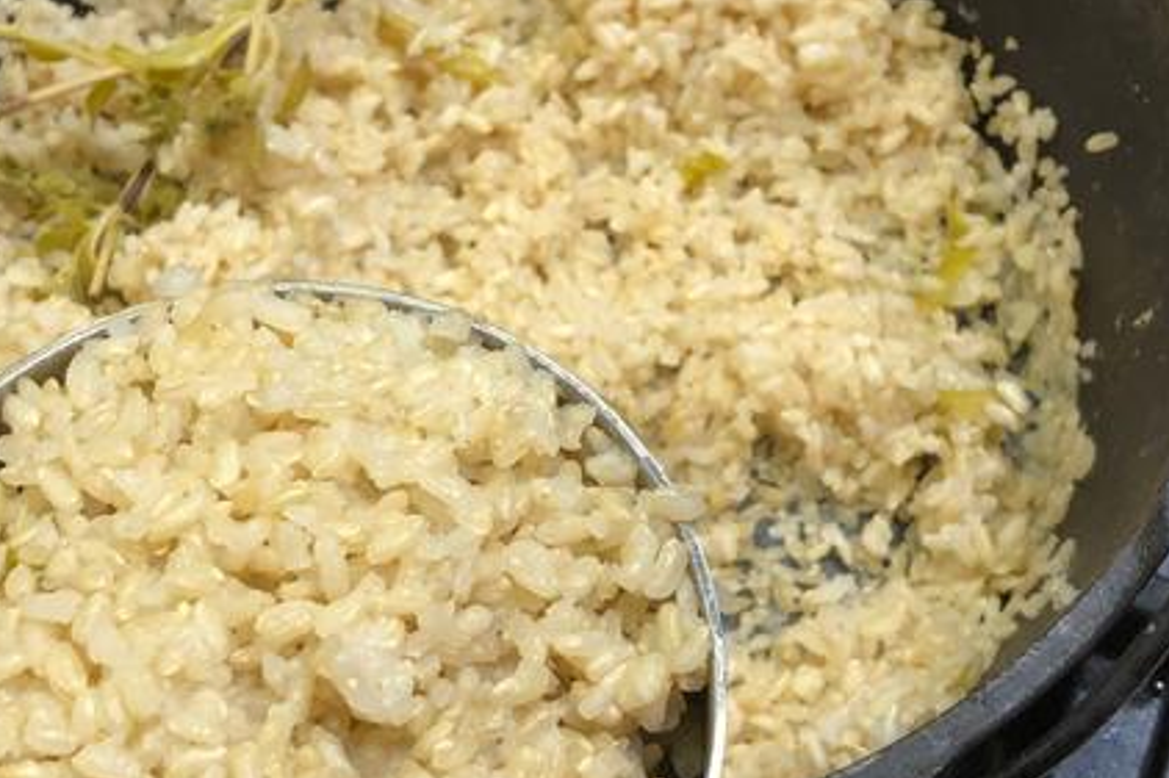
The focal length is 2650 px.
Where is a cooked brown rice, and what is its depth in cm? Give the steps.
Pixel: (627, 242)
Endpoints: (4, 9), (1076, 400)
Size in pixels = sqrt((1076 - 4)^2 + (400 - 9)^2) = 1141 px
True size: about 16.6 cm
Distance = focal length * true size / size in pixels = 2650 * 16.6 / 1141 = 38.6 cm
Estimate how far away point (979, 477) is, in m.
0.365
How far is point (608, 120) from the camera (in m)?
0.392
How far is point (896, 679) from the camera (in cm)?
34.4
